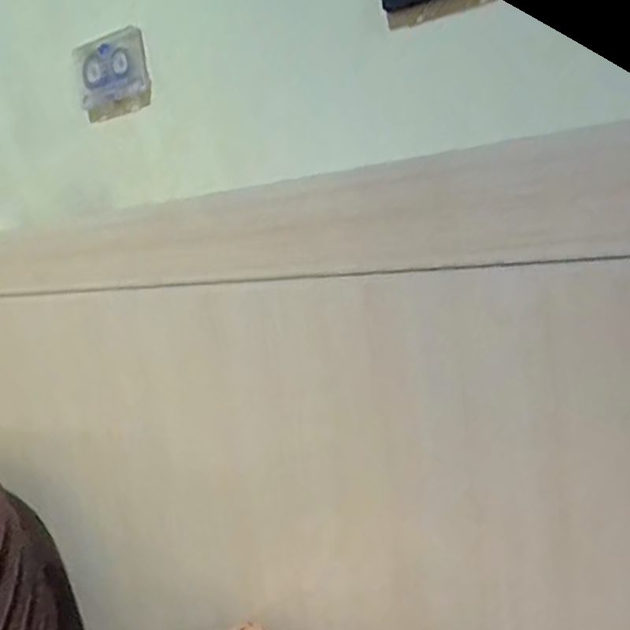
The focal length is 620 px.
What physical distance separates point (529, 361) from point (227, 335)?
0.982 feet

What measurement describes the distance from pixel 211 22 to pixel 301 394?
1.216 feet

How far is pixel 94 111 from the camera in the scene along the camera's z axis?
685 millimetres

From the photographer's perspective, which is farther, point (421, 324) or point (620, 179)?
point (421, 324)

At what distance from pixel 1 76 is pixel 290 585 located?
0.70 meters

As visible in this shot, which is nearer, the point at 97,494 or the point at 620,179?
the point at 620,179

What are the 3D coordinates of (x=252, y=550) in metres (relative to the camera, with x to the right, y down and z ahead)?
(-0.071, 0.266, 0.697)

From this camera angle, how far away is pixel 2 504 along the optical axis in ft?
2.67

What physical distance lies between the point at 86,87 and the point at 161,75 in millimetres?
103

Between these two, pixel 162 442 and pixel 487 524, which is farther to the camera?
pixel 162 442

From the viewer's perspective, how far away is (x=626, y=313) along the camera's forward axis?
1.458 feet

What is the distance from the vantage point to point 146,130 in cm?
66.6

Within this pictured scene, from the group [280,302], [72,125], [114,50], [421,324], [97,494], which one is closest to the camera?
[421,324]

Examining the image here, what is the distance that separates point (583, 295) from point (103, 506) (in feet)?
2.20

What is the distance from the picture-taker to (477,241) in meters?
0.48

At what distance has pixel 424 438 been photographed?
1.752 feet

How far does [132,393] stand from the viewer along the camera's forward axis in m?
0.76

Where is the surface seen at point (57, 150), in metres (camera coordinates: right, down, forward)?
(-0.310, -0.198, 0.742)

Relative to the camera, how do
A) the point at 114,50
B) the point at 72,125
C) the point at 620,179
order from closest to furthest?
the point at 620,179 < the point at 114,50 < the point at 72,125

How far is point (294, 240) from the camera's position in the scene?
61.3 centimetres

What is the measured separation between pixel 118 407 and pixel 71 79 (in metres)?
0.39

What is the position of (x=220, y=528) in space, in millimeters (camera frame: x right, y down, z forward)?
(-110, 247, 717)

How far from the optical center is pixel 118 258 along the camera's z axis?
768 millimetres
